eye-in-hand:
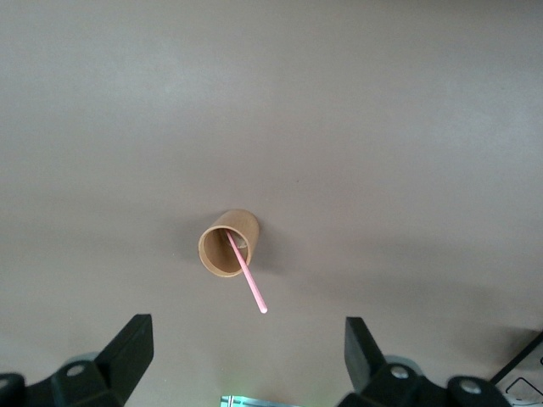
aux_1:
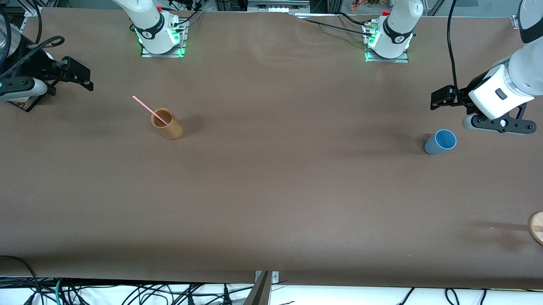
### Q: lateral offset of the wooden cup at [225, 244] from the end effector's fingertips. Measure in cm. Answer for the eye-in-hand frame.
Left 6.9 cm.

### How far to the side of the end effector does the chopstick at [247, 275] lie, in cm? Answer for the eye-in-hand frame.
Left 2.3 cm.

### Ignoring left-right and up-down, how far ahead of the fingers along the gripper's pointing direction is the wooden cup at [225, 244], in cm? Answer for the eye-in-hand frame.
41.6 cm.

